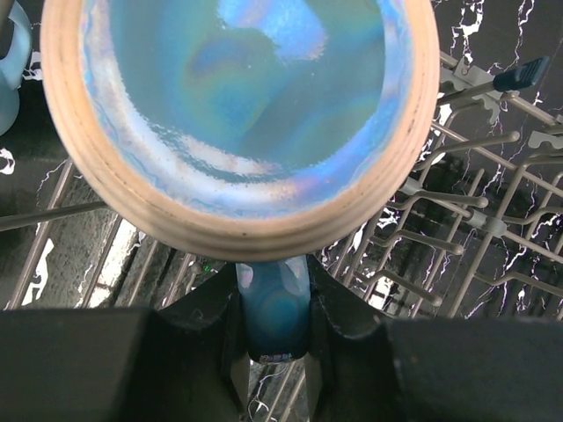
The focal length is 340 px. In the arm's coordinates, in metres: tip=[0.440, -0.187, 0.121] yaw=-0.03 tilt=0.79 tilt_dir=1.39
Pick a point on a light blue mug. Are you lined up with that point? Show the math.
Light blue mug: pixel (9, 109)
Where the gripper would land, going straight down: (278, 258)
Gap right in the image ~ -0.160 m
Gap up in the image ~ 0.077 m
Image right, in the arm's axes = (cos(yaw), sin(yaw)) = (cos(-0.03), sin(-0.03)) = (1.000, -0.030)
Image up, in the arm's axes = (-sin(yaw), cos(yaw)) = (0.030, 1.000)
Move = gap right * image right + gap up * image up = -0.160 * (1.000, -0.030) + 0.077 * (0.030, 1.000) = (-0.158, 0.082) m
New position = tip + move = (0.440, -0.187) + (-0.158, 0.082) = (0.282, -0.105) m
Distance to move = sqrt((-0.158)**2 + 0.082**2) = 0.178 m
Lined up (within 0.02 m)? 0.178 >= 0.02, so no
